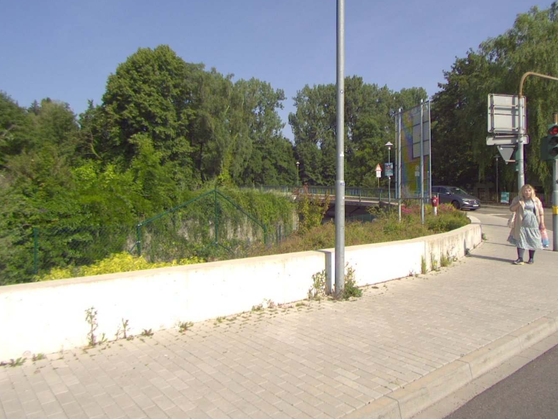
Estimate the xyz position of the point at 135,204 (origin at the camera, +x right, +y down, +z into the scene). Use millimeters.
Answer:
(-7277, -271, 21697)

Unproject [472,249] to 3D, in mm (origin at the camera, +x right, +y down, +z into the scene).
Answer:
(4673, 917, 10136)

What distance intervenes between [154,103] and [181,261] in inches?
1477

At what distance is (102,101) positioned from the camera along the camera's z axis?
48406mm

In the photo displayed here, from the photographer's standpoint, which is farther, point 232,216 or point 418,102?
point 232,216

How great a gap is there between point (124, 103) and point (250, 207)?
78.6 ft

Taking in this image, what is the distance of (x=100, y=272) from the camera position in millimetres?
20107

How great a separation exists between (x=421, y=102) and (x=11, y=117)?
45.2 meters

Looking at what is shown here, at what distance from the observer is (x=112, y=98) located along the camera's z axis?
46.6 m

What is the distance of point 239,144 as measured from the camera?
49860mm

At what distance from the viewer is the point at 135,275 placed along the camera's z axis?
21.9 meters

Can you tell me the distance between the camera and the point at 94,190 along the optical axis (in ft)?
65.7

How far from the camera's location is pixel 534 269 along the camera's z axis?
7916 mm

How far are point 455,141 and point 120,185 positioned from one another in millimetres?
33476

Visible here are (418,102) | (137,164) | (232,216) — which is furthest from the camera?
(232,216)

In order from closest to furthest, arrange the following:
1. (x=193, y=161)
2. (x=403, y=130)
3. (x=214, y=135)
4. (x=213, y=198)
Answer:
(x=403, y=130), (x=213, y=198), (x=214, y=135), (x=193, y=161)

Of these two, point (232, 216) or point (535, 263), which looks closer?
point (535, 263)

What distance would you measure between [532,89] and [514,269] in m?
28.7

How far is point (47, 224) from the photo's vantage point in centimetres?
1787

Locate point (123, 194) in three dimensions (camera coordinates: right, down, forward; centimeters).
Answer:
(-779, -74, 2149)

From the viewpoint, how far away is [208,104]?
155ft

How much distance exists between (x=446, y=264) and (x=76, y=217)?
16102 millimetres

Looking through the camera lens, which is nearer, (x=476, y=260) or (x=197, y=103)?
(x=476, y=260)
